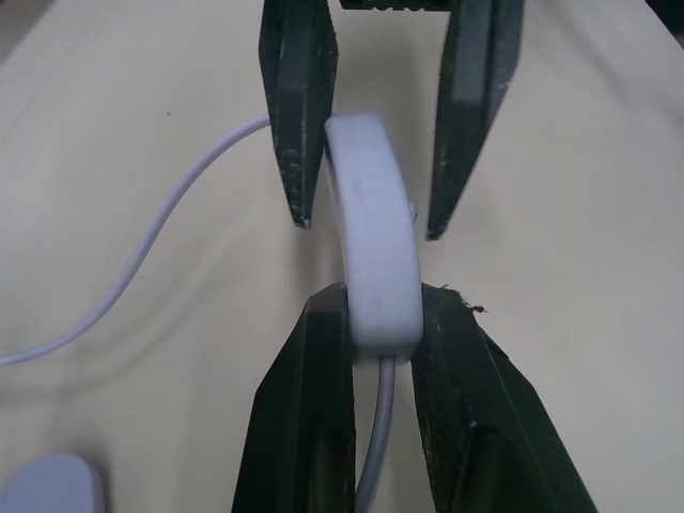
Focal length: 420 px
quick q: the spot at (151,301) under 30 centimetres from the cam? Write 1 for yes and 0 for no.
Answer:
1
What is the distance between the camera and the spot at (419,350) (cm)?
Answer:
~7.9 centimetres
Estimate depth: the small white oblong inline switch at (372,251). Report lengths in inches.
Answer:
~3.0 inches
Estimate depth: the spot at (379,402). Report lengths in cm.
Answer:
~8.1 centimetres
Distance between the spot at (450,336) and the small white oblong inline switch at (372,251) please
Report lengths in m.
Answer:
~0.020 metres
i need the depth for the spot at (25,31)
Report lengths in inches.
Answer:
~14.3 inches
